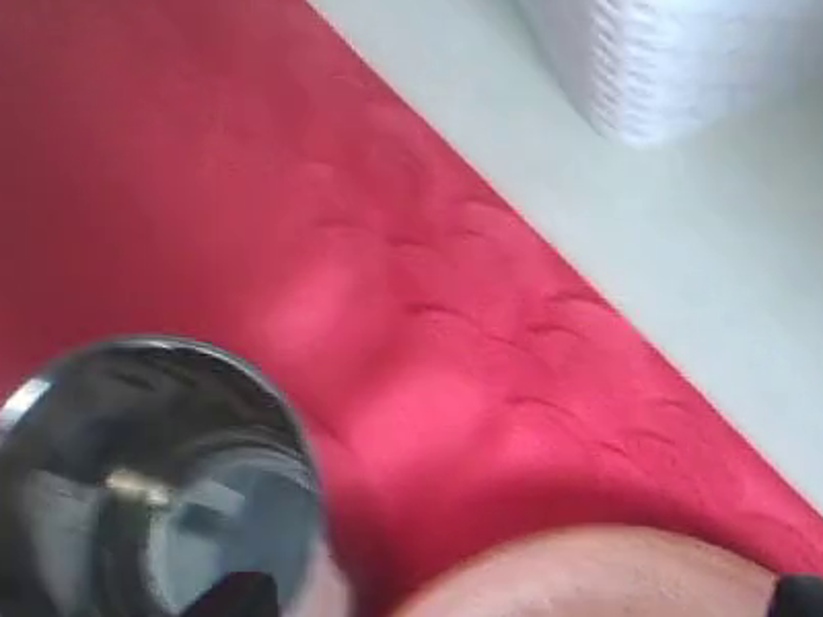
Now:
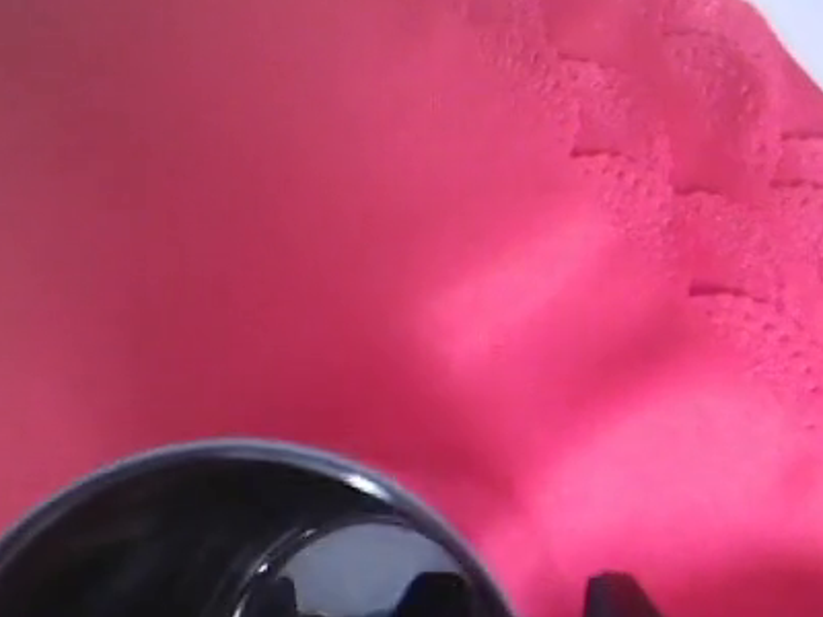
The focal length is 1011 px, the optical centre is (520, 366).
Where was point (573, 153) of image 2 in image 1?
[313, 226]
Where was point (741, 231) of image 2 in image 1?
[432, 267]
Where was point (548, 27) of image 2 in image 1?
[285, 140]
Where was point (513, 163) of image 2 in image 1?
[272, 238]
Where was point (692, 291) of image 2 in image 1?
[410, 308]
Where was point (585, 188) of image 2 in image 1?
[325, 250]
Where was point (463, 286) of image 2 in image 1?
[247, 329]
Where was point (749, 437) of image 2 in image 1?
[452, 404]
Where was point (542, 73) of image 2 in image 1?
[285, 172]
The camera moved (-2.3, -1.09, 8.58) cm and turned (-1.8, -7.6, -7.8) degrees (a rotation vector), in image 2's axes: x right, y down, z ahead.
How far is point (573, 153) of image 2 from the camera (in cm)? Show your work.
Match in image 1: (313, 226)
Lens distortion: small
Without the rotation = (313, 226) rotated by (1.8, 7.6, 7.8) degrees = (471, 179)
Parallax in x = 471 - 573 = -102 px
Pixels from centre = 471 - 520 = -49 px
Depth = (focal length * move right - pixels from centre * move ahead) / parallax = (1011 * (-2.3) - (-49) * 8.58) / (-102) = (-2325.3 - (-420.42)) / (-102) = -1904.88 / (-102) = 18.7 cm
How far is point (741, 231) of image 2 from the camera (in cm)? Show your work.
Match in image 1: (432, 267)
Lens distortion: small
Without the rotation = (432, 267) rotated by (1.8, 7.6, 7.8) degrees = (582, 233)
Parallax in x = 582 - 741 = -159 px
Pixels from centre = 582 - 520 = 62 px
Depth = (focal length * move right - pixels from centre * move ahead) / parallax = (1011 * (-2.3) - 62 * 8.58) / (-159) = (-2325.3 - 531.96) / (-159) = -2857.26 / (-159) = 18.0 cm
